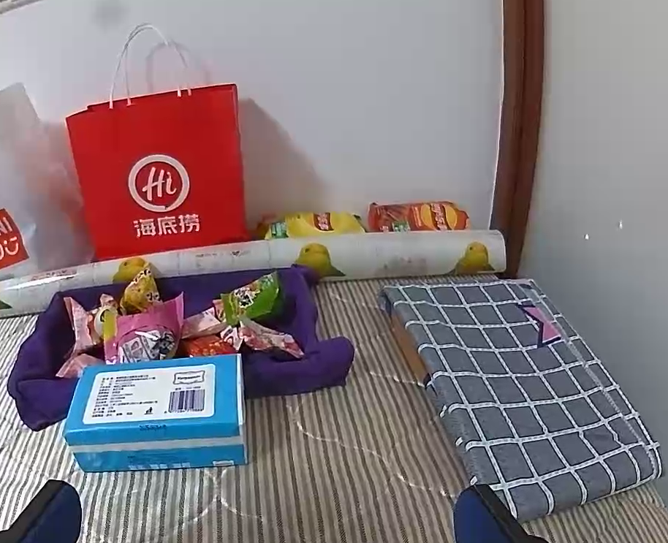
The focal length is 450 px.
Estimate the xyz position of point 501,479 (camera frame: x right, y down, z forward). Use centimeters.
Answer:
(14.0, 15.9, 31.6)

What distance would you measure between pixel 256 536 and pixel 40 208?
0.52 m

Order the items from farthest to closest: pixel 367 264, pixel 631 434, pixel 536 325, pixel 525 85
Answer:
pixel 525 85
pixel 367 264
pixel 536 325
pixel 631 434

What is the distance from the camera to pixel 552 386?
1.406ft

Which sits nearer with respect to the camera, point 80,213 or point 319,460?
point 319,460

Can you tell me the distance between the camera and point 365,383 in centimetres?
45.9

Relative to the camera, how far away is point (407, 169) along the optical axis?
2.522 ft

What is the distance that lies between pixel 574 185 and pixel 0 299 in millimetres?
887

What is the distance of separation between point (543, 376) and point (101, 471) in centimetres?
45.3

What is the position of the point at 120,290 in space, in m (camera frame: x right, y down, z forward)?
(-0.285, 0.018, 0.559)

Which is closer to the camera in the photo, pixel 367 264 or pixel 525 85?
pixel 367 264

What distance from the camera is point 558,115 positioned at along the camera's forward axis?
0.65m

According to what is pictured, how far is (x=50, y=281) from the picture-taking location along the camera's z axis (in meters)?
0.54

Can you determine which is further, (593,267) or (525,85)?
(525,85)

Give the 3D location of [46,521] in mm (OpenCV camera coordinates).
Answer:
(-64, 54, 74)

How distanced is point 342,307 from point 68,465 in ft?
1.26

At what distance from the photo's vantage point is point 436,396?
0.44 meters

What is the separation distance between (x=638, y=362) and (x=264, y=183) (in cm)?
63.0

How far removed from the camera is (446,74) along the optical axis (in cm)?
70.2

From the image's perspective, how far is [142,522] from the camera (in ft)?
0.96

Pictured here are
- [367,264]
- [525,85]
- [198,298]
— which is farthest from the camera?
[525,85]

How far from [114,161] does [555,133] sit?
67.5 centimetres

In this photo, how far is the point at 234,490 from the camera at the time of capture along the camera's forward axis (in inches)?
12.97
